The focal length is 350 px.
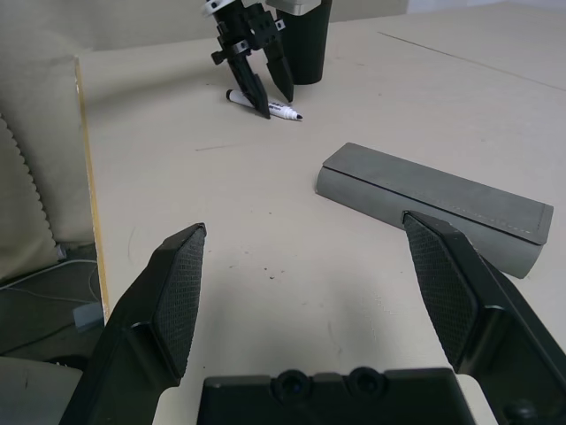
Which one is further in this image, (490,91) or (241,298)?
(490,91)

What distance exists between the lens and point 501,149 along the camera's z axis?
347mm

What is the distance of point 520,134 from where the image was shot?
0.376 m

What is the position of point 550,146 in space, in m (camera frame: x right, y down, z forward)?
(0.283, -0.067, 0.359)

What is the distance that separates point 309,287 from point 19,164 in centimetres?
96.1

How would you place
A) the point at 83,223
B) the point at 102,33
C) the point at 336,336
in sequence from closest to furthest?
1. the point at 336,336
2. the point at 102,33
3. the point at 83,223

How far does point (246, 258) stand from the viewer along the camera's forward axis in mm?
232

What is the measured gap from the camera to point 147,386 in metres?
0.085

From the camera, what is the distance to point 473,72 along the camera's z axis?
0.518 meters

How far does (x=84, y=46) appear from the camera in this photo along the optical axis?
83.6 cm

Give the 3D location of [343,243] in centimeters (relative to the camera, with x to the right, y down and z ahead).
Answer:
(4.6, 2.2, 24.4)

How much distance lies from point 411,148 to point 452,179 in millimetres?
98

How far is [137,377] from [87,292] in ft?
3.583

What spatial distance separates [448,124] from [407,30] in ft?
1.317

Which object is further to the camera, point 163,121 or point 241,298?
point 163,121

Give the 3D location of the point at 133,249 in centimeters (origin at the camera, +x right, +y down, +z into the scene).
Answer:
(-9.7, 2.5, 23.5)

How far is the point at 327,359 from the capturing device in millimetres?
183

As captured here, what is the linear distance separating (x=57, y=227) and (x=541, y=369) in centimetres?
120.6

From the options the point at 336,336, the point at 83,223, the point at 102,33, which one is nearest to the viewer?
the point at 336,336

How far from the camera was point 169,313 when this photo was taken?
3.55 inches

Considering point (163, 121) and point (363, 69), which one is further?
point (363, 69)

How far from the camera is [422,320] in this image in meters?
0.203

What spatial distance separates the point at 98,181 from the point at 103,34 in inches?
28.74
